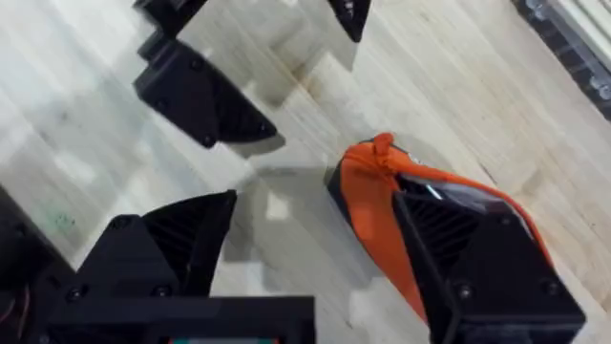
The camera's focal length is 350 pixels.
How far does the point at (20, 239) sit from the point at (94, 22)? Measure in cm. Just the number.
22

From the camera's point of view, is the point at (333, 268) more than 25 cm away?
Yes

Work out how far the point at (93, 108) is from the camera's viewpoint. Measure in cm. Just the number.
34

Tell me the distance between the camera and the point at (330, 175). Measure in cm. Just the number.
36

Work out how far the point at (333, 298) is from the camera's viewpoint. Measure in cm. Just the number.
35

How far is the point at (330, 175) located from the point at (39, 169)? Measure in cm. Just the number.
28

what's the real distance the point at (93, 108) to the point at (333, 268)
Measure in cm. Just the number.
29

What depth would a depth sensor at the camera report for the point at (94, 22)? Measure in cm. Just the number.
34

